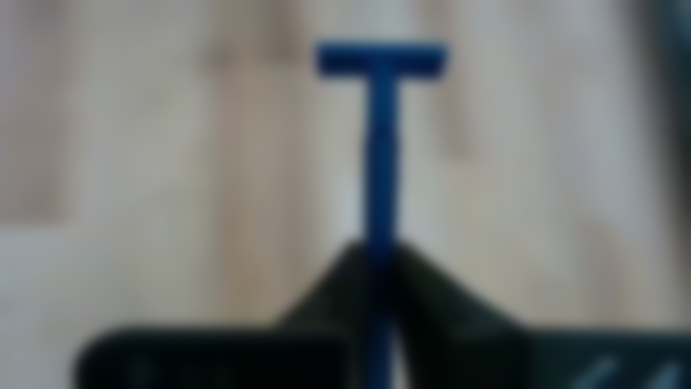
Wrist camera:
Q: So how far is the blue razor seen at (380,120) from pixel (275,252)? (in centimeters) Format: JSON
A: {"estimate_cm": 16.6}
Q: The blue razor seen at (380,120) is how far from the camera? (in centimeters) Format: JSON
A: {"estimate_cm": 9.6}
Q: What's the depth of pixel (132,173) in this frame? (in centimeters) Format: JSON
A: {"estimate_cm": 23.4}
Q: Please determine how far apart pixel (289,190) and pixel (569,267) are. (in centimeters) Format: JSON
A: {"estimate_cm": 22.3}
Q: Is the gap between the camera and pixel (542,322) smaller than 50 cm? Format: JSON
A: {"estimate": true}
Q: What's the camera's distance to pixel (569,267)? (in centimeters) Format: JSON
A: {"estimate_cm": 27.2}
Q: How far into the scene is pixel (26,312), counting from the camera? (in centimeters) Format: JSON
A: {"estimate_cm": 21.2}
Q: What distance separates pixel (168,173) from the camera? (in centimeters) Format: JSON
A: {"estimate_cm": 23.8}
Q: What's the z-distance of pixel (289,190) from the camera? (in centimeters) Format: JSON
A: {"estimate_cm": 24.9}
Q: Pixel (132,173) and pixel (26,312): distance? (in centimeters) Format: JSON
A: {"estimate_cm": 10.2}
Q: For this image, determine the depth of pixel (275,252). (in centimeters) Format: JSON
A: {"estimate_cm": 24.0}
